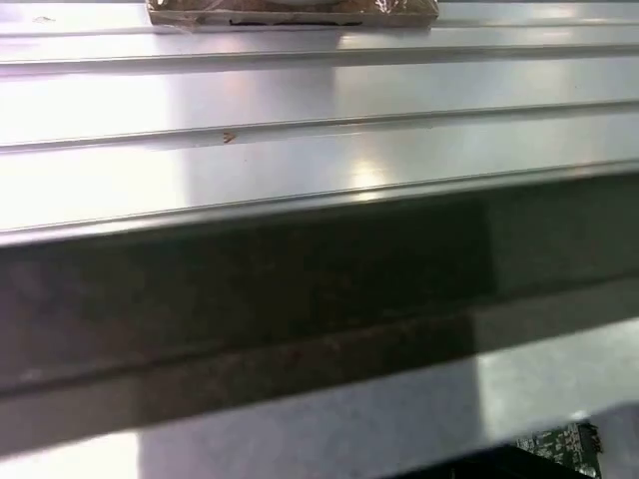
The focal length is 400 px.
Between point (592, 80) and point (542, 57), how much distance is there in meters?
0.035

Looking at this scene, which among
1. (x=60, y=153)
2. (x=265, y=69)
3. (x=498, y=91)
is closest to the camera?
(x=60, y=153)

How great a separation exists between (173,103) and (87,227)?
0.073 m

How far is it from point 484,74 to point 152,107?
0.618 ft

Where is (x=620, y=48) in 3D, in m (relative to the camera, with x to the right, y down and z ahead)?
(0.199, -0.129, 0.258)

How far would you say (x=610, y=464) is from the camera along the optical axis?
0.703ft

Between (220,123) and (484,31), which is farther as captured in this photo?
(484,31)

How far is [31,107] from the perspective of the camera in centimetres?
18.3

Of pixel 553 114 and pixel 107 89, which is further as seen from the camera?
pixel 553 114

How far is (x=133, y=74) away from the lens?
0.195 metres

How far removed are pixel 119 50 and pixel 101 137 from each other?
46 millimetres

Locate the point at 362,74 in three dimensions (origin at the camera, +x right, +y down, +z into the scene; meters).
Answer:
(0.026, -0.095, 0.220)

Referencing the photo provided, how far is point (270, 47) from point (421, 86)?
0.087m

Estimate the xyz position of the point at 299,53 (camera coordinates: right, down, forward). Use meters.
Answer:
(-0.010, -0.103, 0.213)

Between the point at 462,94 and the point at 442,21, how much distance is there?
0.154ft

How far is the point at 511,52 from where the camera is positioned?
0.242 m

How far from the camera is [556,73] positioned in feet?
0.798

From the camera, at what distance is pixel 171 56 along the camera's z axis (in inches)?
7.83

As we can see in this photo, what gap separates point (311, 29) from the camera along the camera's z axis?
0.217 metres

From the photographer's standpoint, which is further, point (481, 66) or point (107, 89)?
point (481, 66)

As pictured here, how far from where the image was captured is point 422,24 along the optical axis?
0.750 ft

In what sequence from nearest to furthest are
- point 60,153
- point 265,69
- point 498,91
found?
1. point 60,153
2. point 265,69
3. point 498,91

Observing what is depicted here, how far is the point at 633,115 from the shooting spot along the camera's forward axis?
0.823 feet
